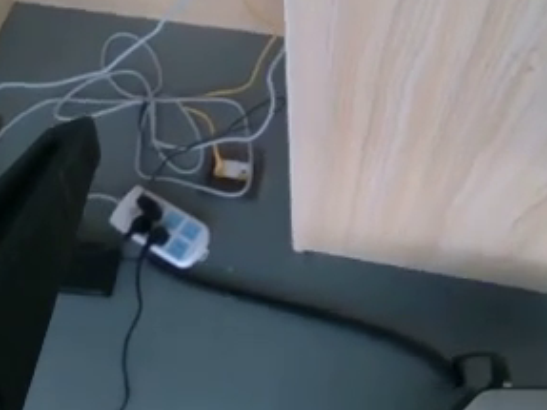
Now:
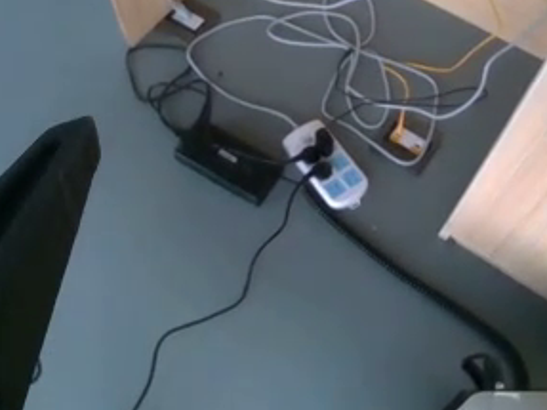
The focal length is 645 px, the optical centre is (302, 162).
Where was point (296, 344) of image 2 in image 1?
out of view
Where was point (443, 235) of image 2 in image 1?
[297, 249]
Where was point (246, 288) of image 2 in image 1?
[127, 385]
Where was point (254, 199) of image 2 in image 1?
[99, 292]
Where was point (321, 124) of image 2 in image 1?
[141, 190]
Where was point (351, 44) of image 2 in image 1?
[144, 97]
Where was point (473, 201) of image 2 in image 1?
[302, 215]
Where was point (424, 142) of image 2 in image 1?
[247, 165]
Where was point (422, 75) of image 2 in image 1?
[224, 101]
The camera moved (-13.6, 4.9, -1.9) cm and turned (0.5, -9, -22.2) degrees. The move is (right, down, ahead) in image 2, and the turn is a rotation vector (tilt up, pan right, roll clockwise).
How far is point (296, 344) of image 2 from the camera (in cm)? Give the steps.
In image 1: out of view, so can't triangulate
Depth ≈ 101.2 cm
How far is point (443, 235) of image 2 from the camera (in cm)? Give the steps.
In image 1: (297, 249)
Lens distortion: small
Without the rotation = (297, 249) rotated by (-0.5, 9, 22.2) degrees = (362, 266)
Disparity in x = 362 − 443 = -81 px
Pixels from centre = 362 − 302 = 60 px
Depth = (focal length × move right − pixels from centre × move ahead) ÷ disparity = (645 × (-13.6) − 60 × (-1.9)) ÷ (-81) = (-8772 − (-114)) ÷ (-81) = -8658 ÷ (-81) = 106.9 cm
